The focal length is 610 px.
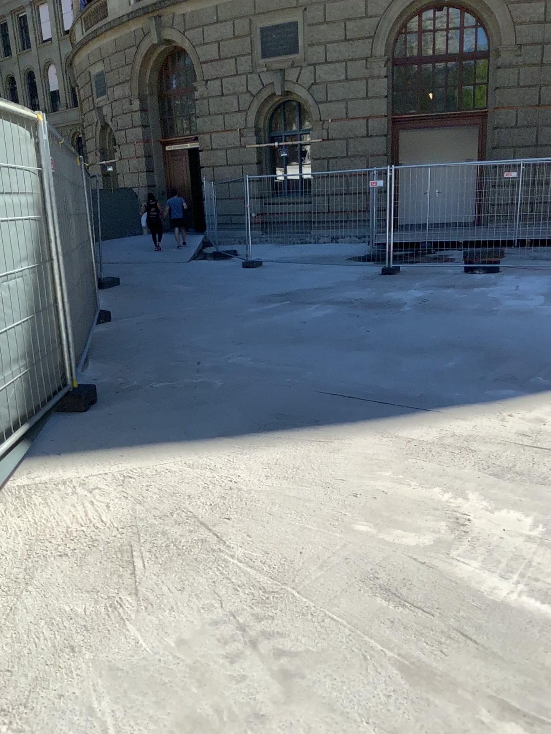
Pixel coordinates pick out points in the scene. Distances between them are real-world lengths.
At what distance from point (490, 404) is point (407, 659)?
2550 mm

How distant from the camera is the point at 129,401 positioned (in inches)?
176

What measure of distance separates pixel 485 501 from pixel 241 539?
116cm

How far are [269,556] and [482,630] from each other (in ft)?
2.83

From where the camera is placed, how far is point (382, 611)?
2.16 m

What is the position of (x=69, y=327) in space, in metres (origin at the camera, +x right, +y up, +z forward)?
(-1.54, 0.28, 4.51)

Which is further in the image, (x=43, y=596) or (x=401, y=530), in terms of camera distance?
(x=401, y=530)

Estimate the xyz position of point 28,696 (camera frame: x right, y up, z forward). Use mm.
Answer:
(-740, -991, 1819)

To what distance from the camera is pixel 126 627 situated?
211 cm

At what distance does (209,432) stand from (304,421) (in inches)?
24.5

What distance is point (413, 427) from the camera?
383cm

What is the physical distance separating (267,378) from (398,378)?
103 cm

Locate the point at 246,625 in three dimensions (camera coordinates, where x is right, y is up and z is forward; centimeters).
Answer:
(-10, -90, 211)

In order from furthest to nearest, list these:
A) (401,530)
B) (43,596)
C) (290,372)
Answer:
(290,372) → (401,530) → (43,596)

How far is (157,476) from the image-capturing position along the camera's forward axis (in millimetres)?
3256

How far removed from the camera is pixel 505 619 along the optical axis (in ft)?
6.86

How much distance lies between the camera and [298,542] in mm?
2607

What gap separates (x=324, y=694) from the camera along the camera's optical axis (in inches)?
71.3

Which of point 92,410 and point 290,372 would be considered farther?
point 290,372

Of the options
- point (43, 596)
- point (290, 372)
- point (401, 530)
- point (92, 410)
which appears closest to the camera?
point (43, 596)

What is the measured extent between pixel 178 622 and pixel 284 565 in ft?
1.65

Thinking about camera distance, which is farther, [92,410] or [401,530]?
[92,410]

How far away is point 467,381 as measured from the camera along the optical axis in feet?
15.1
